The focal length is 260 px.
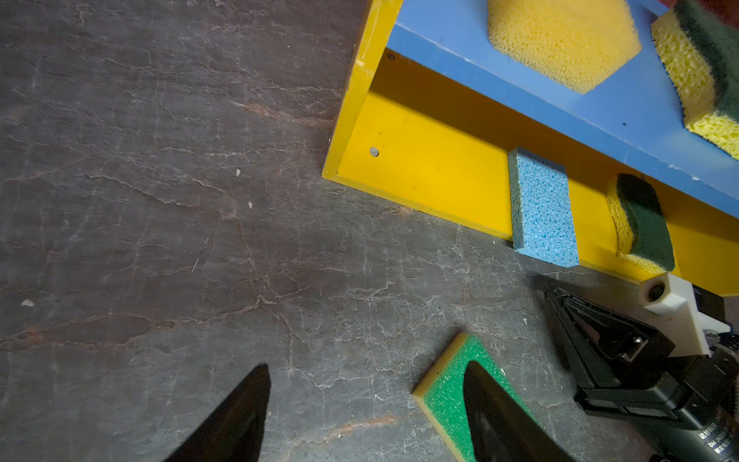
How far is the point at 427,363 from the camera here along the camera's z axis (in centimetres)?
22.2

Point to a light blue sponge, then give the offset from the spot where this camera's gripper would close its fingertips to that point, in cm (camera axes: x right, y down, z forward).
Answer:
(541,211), offset (19.2, -6.8, 19.0)

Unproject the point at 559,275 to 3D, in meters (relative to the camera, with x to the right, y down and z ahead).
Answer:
(0.223, 0.050, 0.302)

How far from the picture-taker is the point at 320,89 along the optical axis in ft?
0.890

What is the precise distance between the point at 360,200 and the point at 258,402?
0.184 meters

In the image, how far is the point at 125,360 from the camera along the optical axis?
0.162 meters

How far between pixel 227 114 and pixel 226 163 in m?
0.047

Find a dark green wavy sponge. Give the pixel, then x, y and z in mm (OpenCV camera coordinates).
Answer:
[644, 223], at (342, -6, 320)

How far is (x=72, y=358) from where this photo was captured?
6.10 inches

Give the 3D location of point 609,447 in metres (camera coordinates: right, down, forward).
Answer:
(0.237, 0.200, 0.253)

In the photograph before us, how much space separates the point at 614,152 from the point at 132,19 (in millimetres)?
390

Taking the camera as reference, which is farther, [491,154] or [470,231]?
[491,154]

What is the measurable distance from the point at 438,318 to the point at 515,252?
12.5 cm

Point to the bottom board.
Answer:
[420, 159]

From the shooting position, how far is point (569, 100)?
144 millimetres

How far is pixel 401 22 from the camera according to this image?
118mm

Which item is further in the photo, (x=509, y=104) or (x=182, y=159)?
(x=182, y=159)

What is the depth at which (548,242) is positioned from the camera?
27.5 cm

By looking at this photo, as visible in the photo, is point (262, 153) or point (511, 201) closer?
point (262, 153)

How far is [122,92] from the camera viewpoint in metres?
0.209
